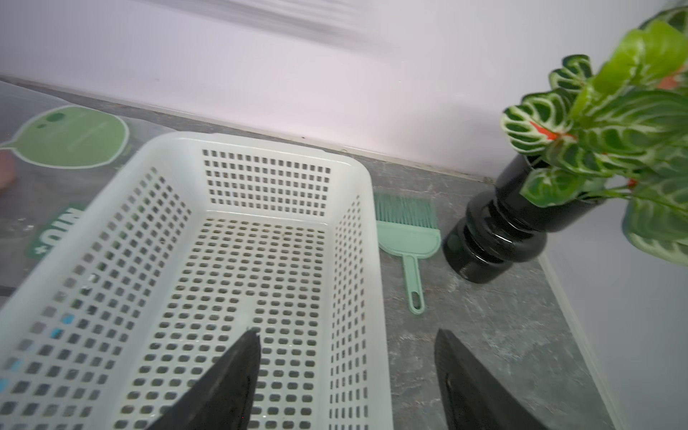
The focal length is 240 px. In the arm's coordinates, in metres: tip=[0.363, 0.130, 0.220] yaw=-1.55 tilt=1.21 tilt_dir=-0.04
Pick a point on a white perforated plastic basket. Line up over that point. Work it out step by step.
White perforated plastic basket: pixel (223, 240)
Spot straight below the gripper: (315, 405)
Error right in the image ≈ -0.143 m
Error up in the image ≈ 0.164 m
Image right, in the arm's axes = (cos(yaw), sin(yaw)) = (cos(-1.55), sin(-1.55)) = (0.021, -1.000)
Image up, in the arm's axes = (-sin(yaw), cos(yaw)) = (1.000, 0.021)
Move = error right * image right + error up * image up = -0.143 * (0.021, -1.000) + 0.164 * (1.000, 0.021) = (0.161, 0.146) m
Goal = tip + move = (0.363, 0.130) + (0.161, 0.146) = (0.524, 0.276) m
Distance to move = sqrt(0.161^2 + 0.146^2) = 0.217 m
Lined up already (within 0.02 m)? 0.217 >= 0.02, so no
